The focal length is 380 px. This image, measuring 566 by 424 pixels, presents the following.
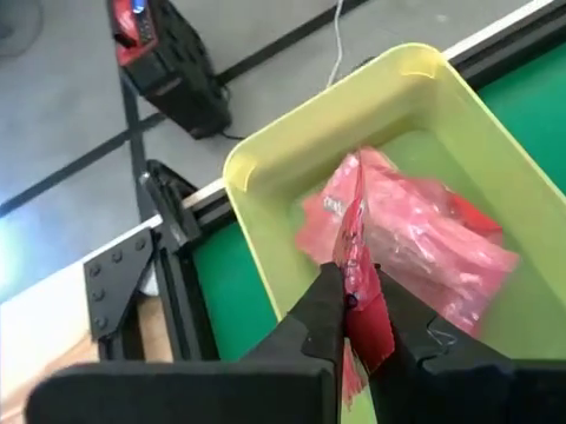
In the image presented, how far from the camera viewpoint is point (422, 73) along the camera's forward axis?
0.194 m

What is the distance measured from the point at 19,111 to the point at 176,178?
7.198 ft

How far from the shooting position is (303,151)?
22.9 centimetres

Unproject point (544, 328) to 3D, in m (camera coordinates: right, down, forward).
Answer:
(0.131, 0.058, 0.178)

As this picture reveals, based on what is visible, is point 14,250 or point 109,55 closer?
point 14,250

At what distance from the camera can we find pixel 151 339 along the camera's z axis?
268mm

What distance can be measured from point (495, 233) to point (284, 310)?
0.118 m

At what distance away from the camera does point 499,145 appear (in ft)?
0.544

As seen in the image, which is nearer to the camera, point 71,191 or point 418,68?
point 418,68

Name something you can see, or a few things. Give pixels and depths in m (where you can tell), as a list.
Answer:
- pink-red candy packet (348,218)
- yellow-green bucket (409,61): 0.192 m

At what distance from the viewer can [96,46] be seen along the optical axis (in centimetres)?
196.4

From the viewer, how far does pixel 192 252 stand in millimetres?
280

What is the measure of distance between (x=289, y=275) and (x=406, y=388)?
0.487 ft

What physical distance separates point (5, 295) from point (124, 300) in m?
1.701

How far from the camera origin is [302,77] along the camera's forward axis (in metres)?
1.364

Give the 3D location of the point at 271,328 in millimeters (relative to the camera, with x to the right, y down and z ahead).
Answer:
(-6, 73, 240)

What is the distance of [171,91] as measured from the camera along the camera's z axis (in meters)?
1.200

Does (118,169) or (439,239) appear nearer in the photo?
(439,239)
